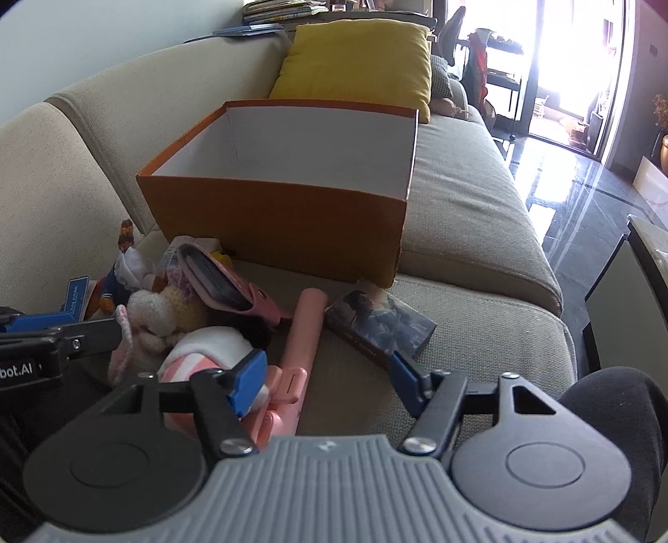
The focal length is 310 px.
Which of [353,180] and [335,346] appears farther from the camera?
[353,180]

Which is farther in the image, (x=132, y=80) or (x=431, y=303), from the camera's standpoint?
(x=132, y=80)

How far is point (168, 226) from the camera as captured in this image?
0.35 metres

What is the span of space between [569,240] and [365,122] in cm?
120.1

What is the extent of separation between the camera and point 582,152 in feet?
6.20

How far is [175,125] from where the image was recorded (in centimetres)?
50.9

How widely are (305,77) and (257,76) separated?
14.0 centimetres

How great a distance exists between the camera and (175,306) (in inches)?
8.26

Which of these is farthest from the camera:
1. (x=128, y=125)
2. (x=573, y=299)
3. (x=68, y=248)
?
(x=573, y=299)

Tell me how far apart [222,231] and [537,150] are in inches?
93.05

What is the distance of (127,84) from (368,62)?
0.63m

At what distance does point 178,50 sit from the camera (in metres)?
0.52

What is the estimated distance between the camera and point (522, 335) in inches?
11.21

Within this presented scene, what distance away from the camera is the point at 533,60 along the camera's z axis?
148.0cm

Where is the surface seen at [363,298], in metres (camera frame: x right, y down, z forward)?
(0.030, 0.018, 0.277)

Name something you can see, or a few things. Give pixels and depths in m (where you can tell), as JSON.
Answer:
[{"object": "dark book", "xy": [375, 326], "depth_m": 0.257}, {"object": "pink stick", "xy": [307, 329], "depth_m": 0.252}, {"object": "dark-clothed knee", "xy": [617, 401]}]

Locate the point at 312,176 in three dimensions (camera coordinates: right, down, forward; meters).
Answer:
(-0.026, -0.155, 0.463)

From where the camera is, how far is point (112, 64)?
0.48 m
